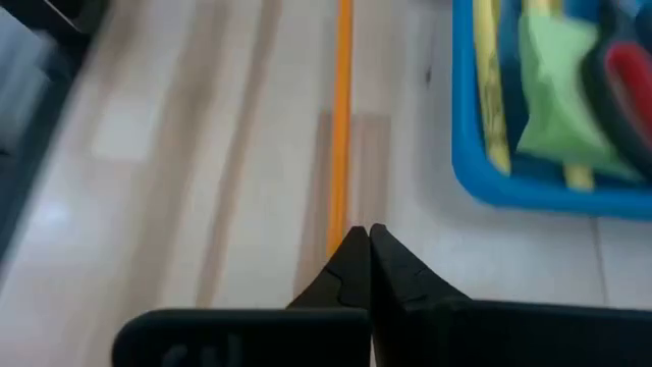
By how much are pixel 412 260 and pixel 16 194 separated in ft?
0.67

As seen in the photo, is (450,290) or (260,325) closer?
(260,325)

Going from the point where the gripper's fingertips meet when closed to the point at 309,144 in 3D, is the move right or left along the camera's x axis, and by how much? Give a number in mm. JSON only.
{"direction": "left", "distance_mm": 22}

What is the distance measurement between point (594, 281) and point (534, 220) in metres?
0.03

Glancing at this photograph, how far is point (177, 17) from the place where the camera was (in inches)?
7.88

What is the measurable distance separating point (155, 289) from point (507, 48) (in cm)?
21.4

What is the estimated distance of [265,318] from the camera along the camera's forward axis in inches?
1.33

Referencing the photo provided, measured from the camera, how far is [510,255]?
0.473 feet

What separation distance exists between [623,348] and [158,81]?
21.4 cm

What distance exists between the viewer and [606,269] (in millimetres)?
140

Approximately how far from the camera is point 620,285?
0.14 meters

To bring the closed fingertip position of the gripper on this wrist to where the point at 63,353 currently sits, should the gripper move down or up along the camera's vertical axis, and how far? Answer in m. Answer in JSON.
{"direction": "down", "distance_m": 0.056}

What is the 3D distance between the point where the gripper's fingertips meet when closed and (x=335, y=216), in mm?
45

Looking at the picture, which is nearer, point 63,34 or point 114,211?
point 114,211

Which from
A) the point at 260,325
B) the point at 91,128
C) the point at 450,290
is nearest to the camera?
the point at 260,325

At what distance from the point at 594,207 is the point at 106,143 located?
234mm

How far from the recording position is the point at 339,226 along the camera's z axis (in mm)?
151

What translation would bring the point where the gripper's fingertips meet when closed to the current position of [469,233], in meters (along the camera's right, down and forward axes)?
(0.052, 0.004, 0.039)

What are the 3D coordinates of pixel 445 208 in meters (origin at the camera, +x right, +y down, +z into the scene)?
(0.054, 0.011, 0.153)

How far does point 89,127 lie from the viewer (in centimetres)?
18.0

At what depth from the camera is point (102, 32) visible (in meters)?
0.20

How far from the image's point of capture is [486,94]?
15.6cm

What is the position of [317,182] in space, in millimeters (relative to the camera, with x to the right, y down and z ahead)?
(-7, 0, 161)

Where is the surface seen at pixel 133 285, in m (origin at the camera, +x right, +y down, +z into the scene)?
(-0.091, 0.047, 0.150)

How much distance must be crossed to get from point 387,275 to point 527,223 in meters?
0.11

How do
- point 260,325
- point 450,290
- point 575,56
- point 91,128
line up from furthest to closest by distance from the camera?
point 91,128 → point 575,56 → point 450,290 → point 260,325

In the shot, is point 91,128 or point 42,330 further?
point 91,128
